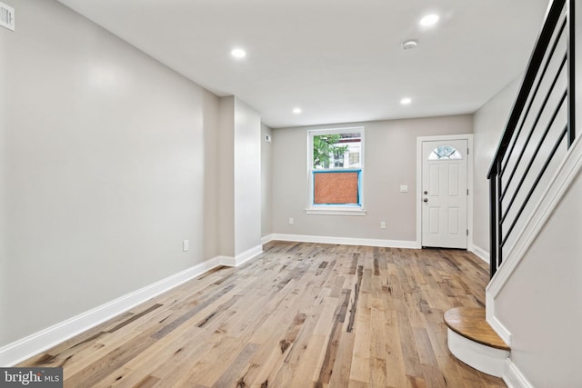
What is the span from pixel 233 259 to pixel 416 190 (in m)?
3.43

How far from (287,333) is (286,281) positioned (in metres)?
1.17

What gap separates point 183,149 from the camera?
10.5ft

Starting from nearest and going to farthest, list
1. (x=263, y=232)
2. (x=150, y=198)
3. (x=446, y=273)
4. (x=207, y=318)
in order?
1. (x=207, y=318)
2. (x=150, y=198)
3. (x=446, y=273)
4. (x=263, y=232)

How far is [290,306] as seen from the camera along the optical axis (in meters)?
2.54

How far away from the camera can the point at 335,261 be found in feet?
13.6

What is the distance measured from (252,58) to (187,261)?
94.7 inches

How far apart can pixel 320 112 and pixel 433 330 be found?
354cm

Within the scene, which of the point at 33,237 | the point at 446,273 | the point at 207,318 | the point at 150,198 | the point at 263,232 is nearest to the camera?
the point at 33,237

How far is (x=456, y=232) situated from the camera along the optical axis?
479 centimetres

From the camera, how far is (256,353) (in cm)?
182

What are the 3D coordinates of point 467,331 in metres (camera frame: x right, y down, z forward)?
(1.10, 0.85, 1.69)

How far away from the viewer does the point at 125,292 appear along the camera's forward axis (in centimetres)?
247

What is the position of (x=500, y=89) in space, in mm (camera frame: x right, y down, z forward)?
(2718, -1356, 3547)

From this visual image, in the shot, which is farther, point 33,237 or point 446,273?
point 446,273

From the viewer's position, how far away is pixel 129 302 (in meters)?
2.51

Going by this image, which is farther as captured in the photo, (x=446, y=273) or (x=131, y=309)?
(x=446, y=273)

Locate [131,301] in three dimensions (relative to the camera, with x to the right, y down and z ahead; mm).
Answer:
(-1474, 991, 2525)

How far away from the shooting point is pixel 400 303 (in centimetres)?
260

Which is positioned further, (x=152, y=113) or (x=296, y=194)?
(x=296, y=194)

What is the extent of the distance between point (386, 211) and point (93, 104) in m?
4.59

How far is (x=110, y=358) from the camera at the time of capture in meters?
1.76

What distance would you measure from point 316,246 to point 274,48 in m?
3.60
